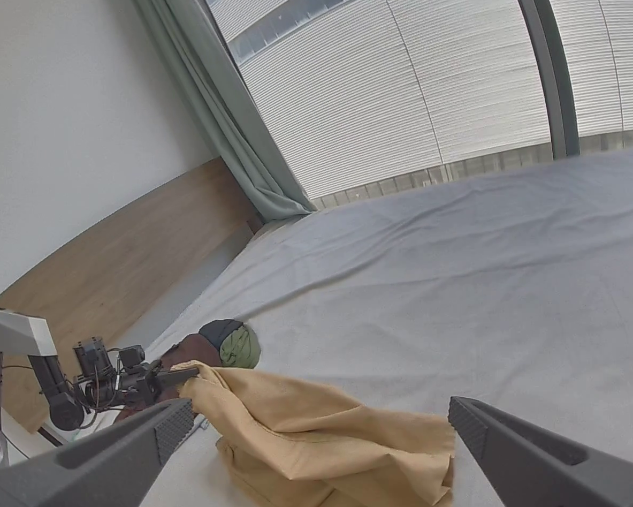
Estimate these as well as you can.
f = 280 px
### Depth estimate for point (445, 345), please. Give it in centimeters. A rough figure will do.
46

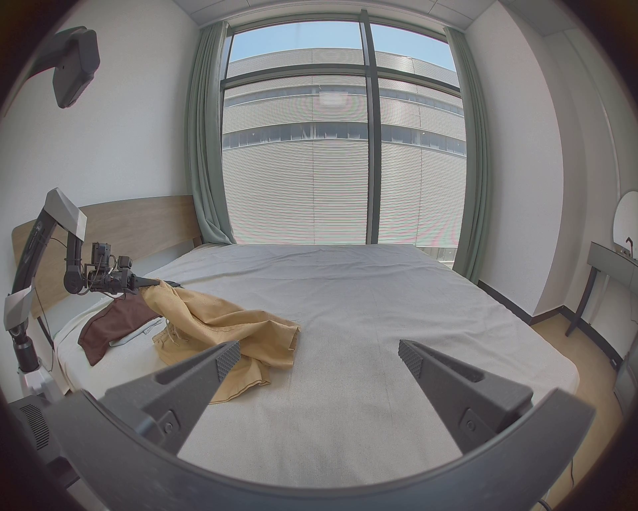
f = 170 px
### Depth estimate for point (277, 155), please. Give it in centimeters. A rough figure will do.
135

